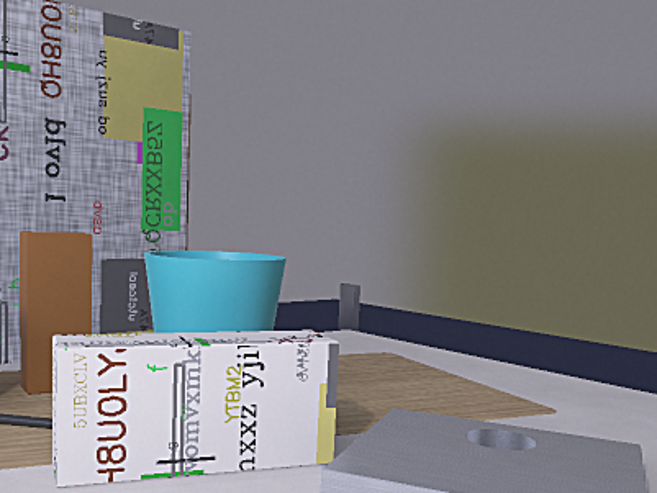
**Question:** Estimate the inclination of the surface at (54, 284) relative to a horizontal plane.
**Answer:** 90 deg

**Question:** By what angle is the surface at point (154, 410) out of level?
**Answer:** 90 deg

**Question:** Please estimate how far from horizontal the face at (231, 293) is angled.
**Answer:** 82 deg

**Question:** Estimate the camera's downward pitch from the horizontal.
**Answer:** 2 deg

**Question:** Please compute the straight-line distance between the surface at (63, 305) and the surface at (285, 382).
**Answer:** 18.8 cm

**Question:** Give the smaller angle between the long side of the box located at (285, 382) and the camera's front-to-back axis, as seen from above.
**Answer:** 66 deg

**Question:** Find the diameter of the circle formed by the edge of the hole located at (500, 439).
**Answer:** 3.2 cm

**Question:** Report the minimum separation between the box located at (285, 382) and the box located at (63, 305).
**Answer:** 12.9 cm

